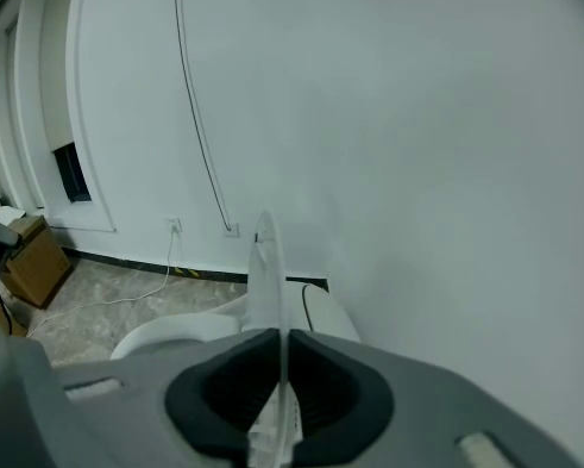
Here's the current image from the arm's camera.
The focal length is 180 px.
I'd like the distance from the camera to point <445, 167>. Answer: 31.2 cm.
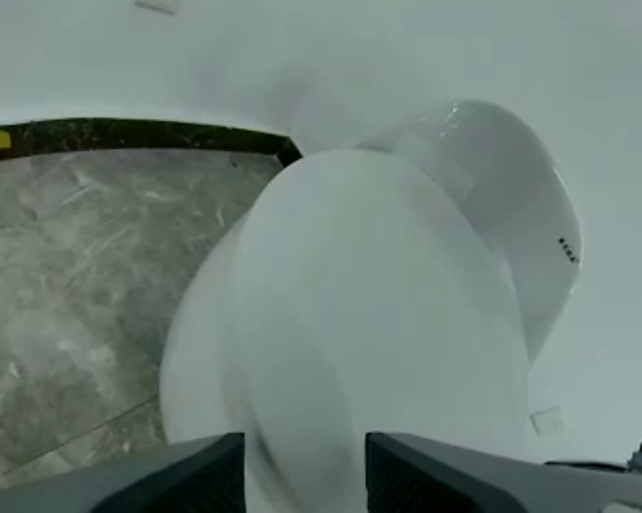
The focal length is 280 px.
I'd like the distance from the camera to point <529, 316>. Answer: 40.0 cm.
